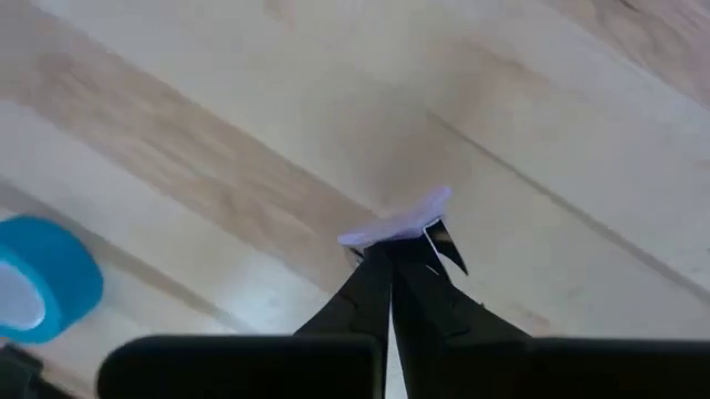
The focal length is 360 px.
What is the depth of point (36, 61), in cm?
14.5
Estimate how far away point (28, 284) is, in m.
0.17
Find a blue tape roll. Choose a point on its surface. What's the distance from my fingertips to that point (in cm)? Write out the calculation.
Where the fingertips would meet: at (390, 262), depth ~ 10.9 cm
Blue tape roll: at (40, 276), depth ~ 16.7 cm
Forward = object depth - fingertip depth = 16.7 - 10.9 = 5.8 cm
Right of the fingertips ~ -15.8 cm
Down from the fingertips ~ 1.7 cm
Distance = sqrt(forward**2 + right**2 + down**2) = sqrt(5.8**2 + (-15.8)**2 + 1.7**2) = 16.9 cm
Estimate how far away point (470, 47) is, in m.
0.11
